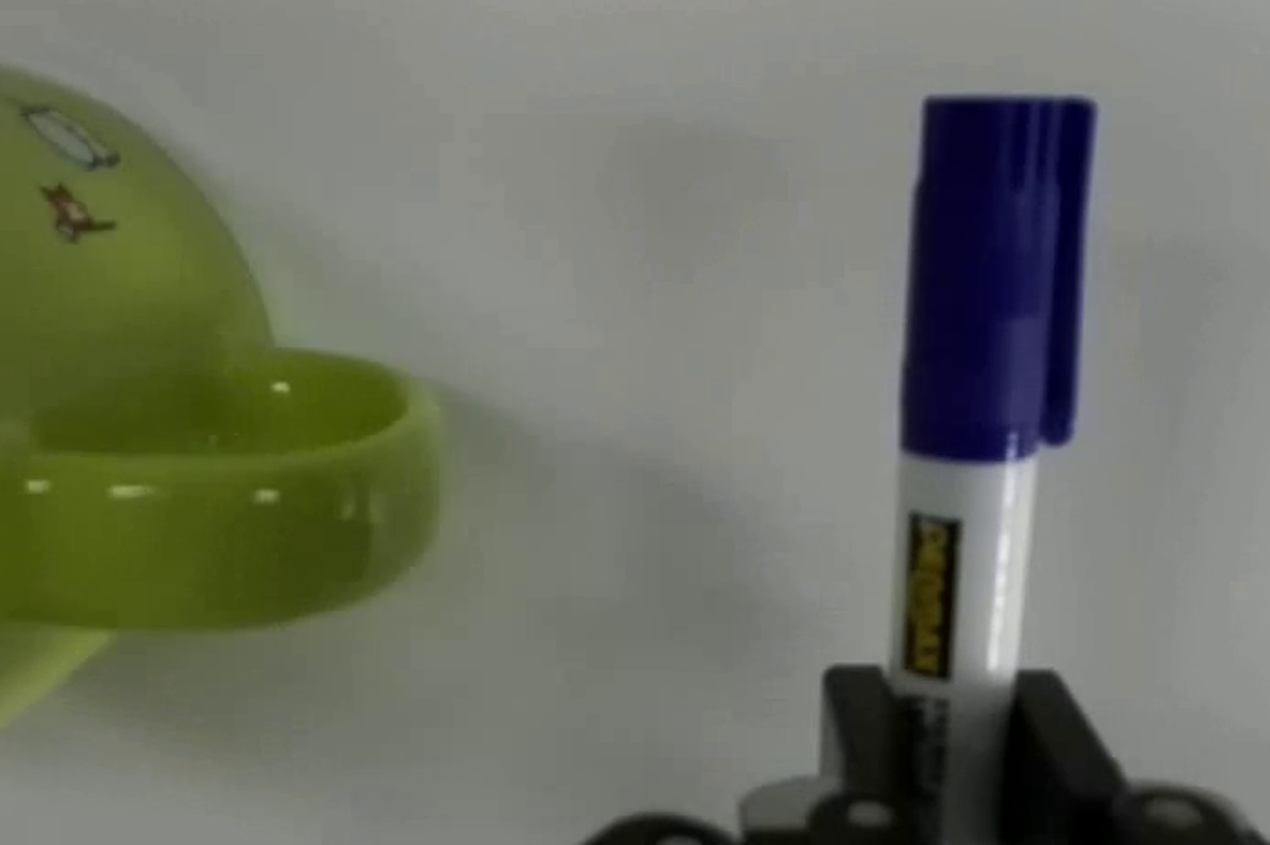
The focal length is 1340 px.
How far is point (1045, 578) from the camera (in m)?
0.200
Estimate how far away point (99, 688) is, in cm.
21.7
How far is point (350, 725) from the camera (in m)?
0.217
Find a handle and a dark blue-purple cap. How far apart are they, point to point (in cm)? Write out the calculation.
Handle: pixel (202, 502), depth ≈ 12.2 cm
Dark blue-purple cap: pixel (1007, 145), depth ≈ 13.6 cm
Difference across the image ≈ 8.5 cm
Depth difference = 13.6 − 12.2 = 1.4 cm
Total distance = √(difference across the image² + depth difference²) = √(8.5² + 1.4²) = 8.6 cm
